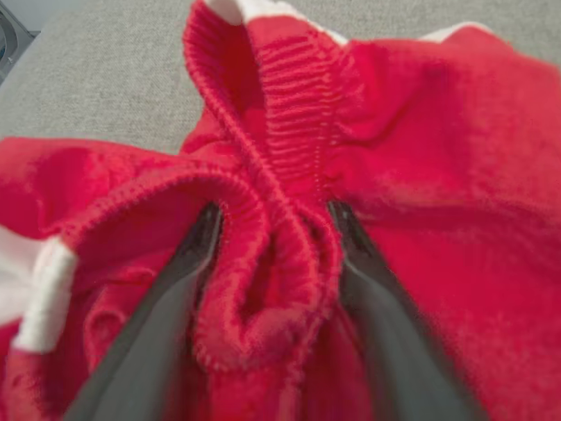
Q1. Distance of the spot at pixel (x=102, y=14) from the lens?
A1. Approximately 18.5 centimeters.

Q2. Distance from camera to the spot at pixel (x=136, y=120): does it exceed 9 centimeters? True or false?
A2. true

Q3. Depth to the spot at pixel (x=425, y=352), please.
A3. It's about 6.6 centimeters away.

Q4. Could you figure out which of the spot at pixel (x=203, y=258) and the spot at pixel (x=135, y=87) is farther away?
A4. Farther: the spot at pixel (x=135, y=87)

Q5. 5.9 centimeters: is the spot at pixel (x=554, y=10) farther than that from the camera? True or false?
A5. true

Q6. What depth does the camera see the spot at pixel (x=168, y=116) at?
A6. It's roughly 14.0 centimeters from the lens.

